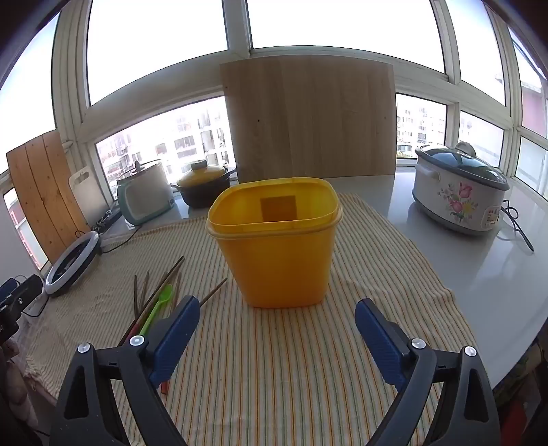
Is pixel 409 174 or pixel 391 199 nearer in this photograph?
pixel 391 199

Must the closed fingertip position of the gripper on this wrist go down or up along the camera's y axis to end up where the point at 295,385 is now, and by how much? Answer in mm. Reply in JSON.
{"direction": "down", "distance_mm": 124}

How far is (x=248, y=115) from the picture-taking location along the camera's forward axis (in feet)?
1.772

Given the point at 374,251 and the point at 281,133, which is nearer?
the point at 374,251

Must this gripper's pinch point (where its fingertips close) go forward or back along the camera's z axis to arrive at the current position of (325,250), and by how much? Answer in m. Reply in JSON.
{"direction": "forward", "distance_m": 0.084}

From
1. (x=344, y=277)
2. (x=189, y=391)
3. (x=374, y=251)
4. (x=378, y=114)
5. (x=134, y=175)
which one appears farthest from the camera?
(x=378, y=114)

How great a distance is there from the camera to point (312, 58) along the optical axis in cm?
44.7

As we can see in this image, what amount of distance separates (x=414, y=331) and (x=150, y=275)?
0.454 metres

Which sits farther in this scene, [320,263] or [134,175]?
[134,175]

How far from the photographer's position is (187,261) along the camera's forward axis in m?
0.384

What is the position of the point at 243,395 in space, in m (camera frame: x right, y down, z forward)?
(-0.035, 0.173, 0.184)

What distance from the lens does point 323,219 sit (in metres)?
0.188

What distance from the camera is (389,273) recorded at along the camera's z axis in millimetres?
300

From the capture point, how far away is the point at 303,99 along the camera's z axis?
20.50 inches

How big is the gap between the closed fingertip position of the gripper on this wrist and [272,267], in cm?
9.2

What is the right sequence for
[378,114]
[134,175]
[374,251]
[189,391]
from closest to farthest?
[189,391]
[374,251]
[134,175]
[378,114]

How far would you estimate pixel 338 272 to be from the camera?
322mm

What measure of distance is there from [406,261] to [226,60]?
2.311ft

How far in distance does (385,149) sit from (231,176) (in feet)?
1.796

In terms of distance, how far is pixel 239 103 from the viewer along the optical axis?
0.518 meters

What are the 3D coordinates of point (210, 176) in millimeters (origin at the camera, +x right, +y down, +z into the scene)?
(-180, -170, 543)

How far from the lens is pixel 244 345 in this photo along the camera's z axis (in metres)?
0.238

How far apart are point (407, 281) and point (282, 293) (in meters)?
0.200

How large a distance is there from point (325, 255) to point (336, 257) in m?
0.143

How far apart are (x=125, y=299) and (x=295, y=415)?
1.130 feet

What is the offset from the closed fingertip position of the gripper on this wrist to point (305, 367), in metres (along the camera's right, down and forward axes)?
(0.033, 0.111, 0.077)

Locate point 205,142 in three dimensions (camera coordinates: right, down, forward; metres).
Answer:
(-0.250, -0.341, 0.665)
